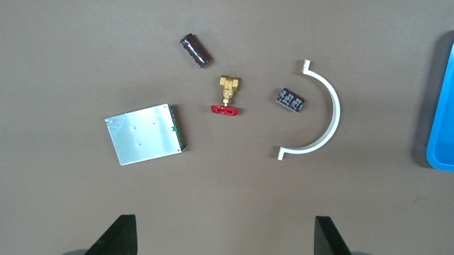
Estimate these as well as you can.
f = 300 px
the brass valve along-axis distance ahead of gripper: 41 centimetres
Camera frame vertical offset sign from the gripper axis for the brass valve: Up
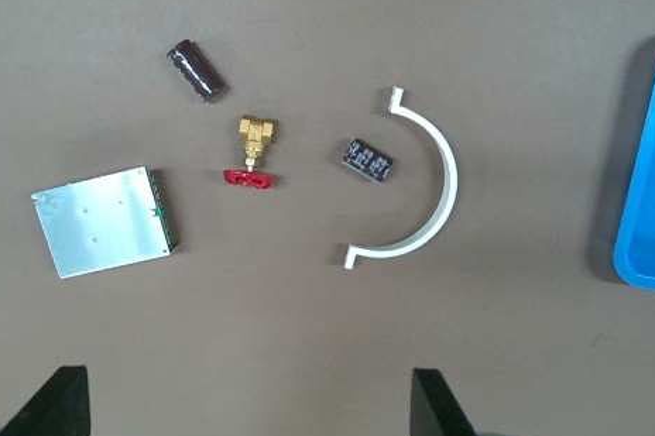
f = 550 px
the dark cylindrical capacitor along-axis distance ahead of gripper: 41 centimetres
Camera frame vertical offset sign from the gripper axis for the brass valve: Up
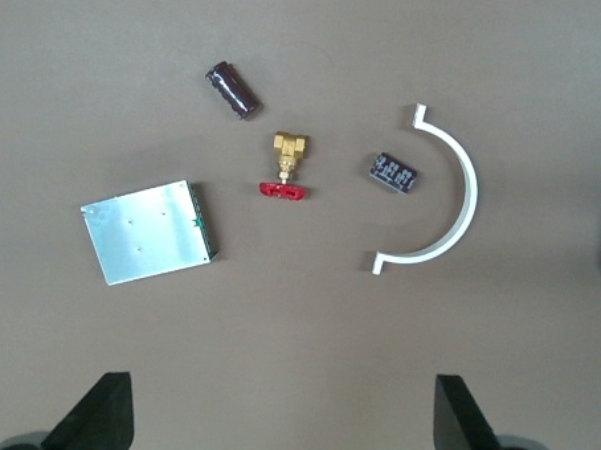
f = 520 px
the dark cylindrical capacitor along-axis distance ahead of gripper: 41 centimetres
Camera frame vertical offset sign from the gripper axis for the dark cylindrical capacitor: Up
